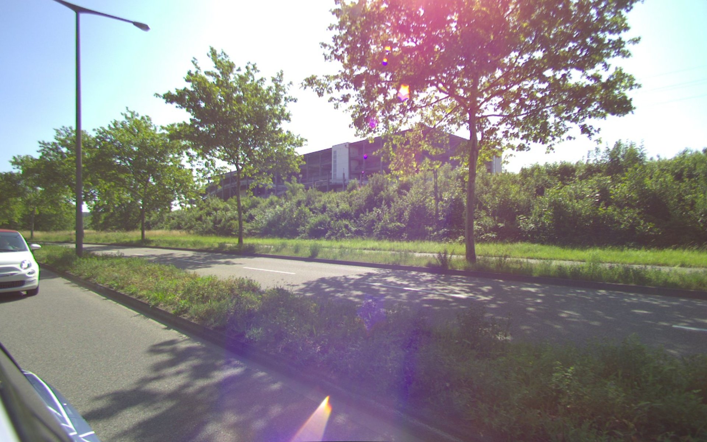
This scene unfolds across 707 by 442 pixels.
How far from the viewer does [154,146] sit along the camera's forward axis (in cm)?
3237

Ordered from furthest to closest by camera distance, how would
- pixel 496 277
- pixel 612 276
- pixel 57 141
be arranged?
1. pixel 57 141
2. pixel 496 277
3. pixel 612 276

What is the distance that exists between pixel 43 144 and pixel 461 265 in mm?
49060

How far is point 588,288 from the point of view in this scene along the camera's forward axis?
27.7 ft

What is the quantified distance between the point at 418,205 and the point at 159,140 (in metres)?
23.0

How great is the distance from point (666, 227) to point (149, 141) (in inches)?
1535

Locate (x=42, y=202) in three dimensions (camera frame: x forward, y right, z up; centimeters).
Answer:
(5310, -4415, 243)

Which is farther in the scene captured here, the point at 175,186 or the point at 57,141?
the point at 57,141

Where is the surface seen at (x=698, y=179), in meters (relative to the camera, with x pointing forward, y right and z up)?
(19.43, 18.56, 2.09)

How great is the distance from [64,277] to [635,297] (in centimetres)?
1517

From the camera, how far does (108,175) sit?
34655 mm

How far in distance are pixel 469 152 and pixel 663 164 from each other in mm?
15390

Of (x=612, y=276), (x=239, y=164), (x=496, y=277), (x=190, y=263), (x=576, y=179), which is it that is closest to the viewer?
(x=612, y=276)

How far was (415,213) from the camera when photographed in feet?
95.0

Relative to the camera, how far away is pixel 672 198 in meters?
17.8

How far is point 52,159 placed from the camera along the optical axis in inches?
1554

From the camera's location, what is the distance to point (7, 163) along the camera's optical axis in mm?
50837

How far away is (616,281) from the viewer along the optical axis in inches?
333

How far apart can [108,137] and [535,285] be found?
112ft

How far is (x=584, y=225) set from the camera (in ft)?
63.0

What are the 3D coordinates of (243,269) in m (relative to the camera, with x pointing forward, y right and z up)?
(13.20, -3.75, -1.73)

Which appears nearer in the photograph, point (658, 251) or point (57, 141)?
point (658, 251)

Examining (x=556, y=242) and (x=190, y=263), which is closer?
(x=190, y=263)
